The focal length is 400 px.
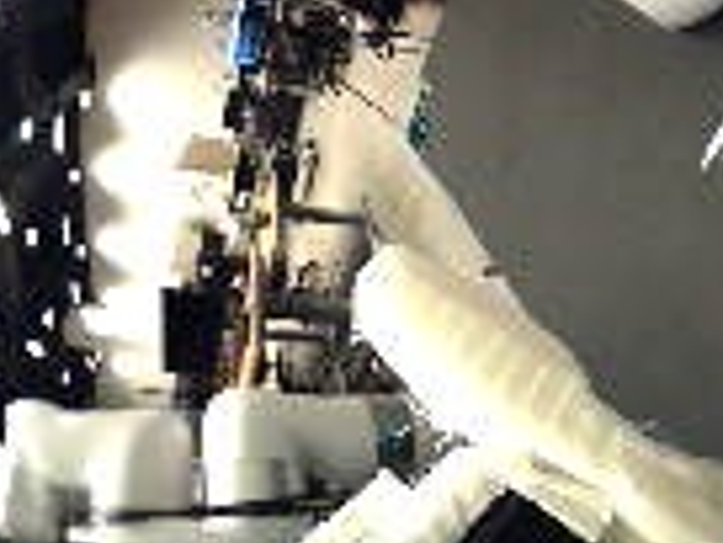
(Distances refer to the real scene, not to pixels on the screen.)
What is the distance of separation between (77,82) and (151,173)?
175.4 cm

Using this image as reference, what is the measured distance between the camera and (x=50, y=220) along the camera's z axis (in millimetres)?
5108

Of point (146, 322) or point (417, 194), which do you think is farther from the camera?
point (146, 322)

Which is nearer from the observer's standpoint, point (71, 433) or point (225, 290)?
point (71, 433)

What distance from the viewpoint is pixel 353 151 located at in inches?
130.55

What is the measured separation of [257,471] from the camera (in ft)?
1.173

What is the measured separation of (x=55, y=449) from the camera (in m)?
0.358

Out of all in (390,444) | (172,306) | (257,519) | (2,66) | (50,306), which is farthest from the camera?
(50,306)

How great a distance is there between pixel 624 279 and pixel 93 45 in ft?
21.048

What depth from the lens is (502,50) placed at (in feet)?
1.288

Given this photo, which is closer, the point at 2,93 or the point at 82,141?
the point at 2,93

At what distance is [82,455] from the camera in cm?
36.1

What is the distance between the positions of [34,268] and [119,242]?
1525 millimetres

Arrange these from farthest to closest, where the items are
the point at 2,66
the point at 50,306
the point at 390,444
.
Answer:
the point at 50,306
the point at 2,66
the point at 390,444

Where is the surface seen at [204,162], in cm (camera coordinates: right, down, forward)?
(-222.7, -145.0, 538.4)

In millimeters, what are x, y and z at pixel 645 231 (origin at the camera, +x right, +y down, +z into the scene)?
(198, -17, 251)

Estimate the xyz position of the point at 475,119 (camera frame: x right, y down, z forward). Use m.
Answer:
(0.136, -0.172, 0.445)

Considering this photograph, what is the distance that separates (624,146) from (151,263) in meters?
7.249

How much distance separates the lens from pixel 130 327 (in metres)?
6.488

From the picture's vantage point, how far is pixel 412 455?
0.422 m

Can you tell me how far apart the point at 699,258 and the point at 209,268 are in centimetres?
269.6

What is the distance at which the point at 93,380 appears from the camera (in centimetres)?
662.1

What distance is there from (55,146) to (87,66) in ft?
4.041
